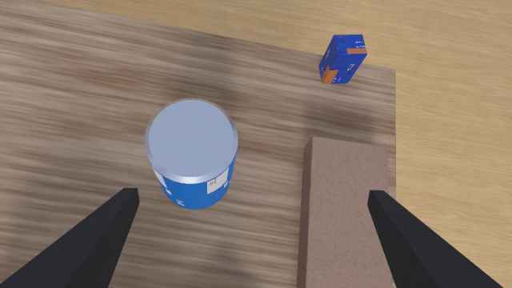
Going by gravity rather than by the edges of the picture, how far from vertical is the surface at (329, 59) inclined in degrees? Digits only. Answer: 0
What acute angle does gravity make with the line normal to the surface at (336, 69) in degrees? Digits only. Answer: 90
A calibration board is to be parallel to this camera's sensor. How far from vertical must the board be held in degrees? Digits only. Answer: 68
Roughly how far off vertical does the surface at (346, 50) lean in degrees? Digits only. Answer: 88
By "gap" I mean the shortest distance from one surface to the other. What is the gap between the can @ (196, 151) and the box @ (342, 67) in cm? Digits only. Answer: 15.4
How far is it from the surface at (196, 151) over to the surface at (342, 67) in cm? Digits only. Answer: 21.9
